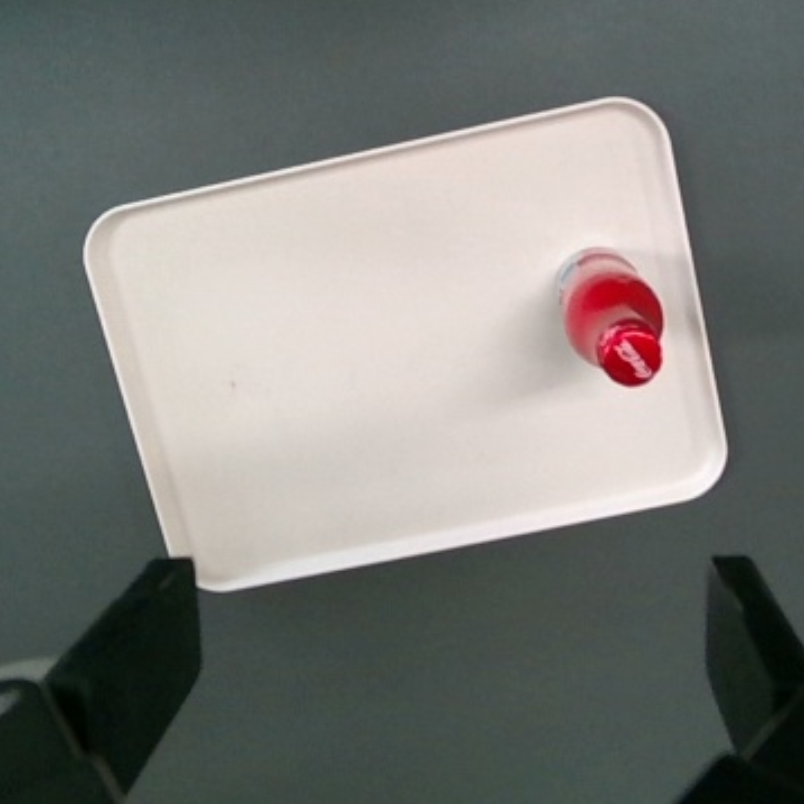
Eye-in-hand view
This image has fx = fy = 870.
The lateral correction needed for the bottle @ column 609, row 306 is to the right.
Ignoring sideways offset, the bottle @ column 609, row 306 is ahead of the fingertips along the gripper's axis by 10 in.
